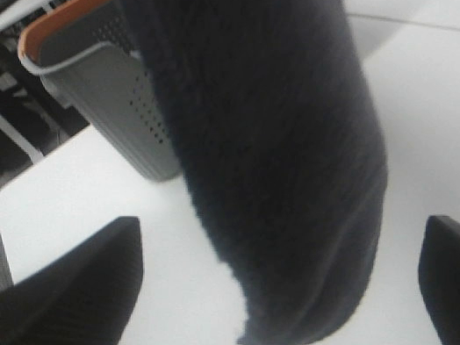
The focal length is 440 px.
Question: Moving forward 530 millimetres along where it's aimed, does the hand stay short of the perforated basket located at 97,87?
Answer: No

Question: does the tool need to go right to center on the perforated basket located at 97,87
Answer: No

